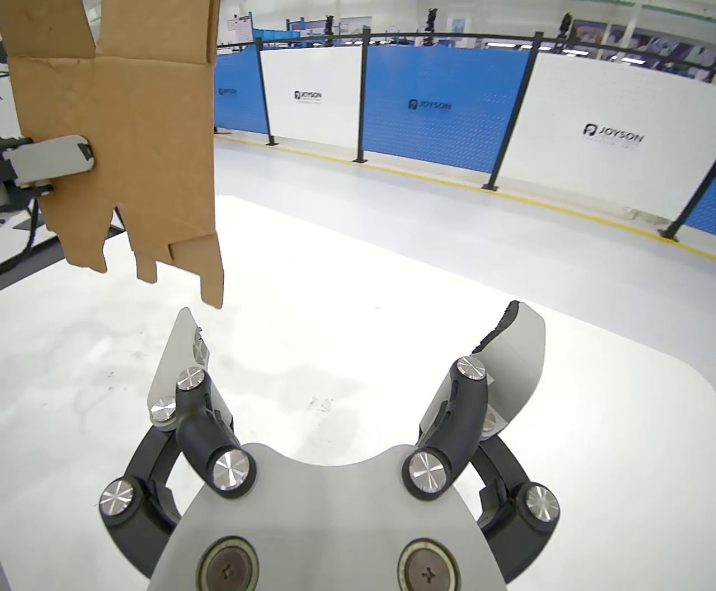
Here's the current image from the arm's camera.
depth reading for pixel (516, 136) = 207 centimeters
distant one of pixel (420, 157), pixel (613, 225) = Pixel (420, 157)
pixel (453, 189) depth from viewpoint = 246 centimeters
